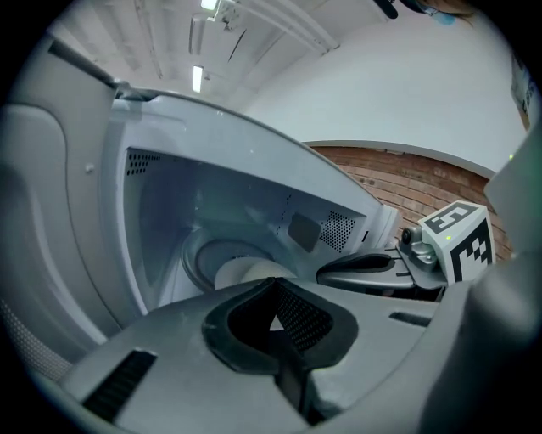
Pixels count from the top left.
- please estimate depth for the surface at 271,211
Answer in m. A rough figure will do. Number only.
= 0.42
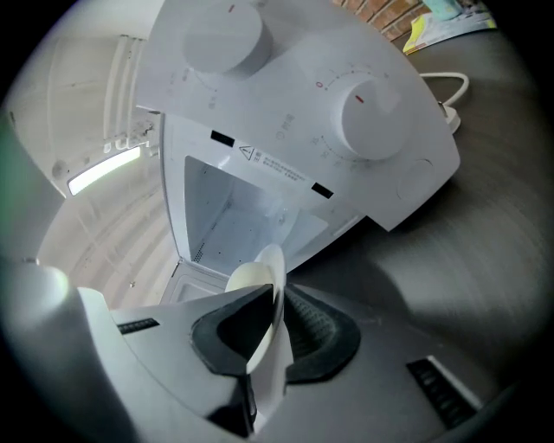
- please estimate depth for the surface at 214,227
Answer in m. A rough figure will do. Number only.
= 0.38
